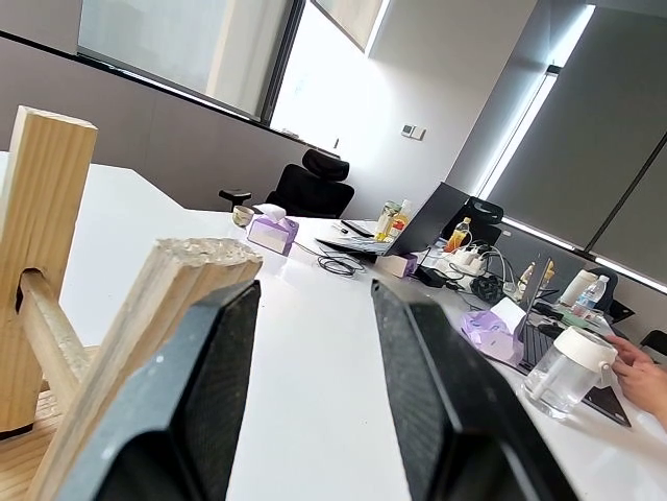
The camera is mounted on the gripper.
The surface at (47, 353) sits 16.8 cm from the camera.
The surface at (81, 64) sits 112.2 cm from the camera.
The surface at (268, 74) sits 187.3 cm from the camera.
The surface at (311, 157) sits 191.4 cm from the camera.
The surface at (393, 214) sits 133.2 cm from the camera.
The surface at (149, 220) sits 65.4 cm from the camera.
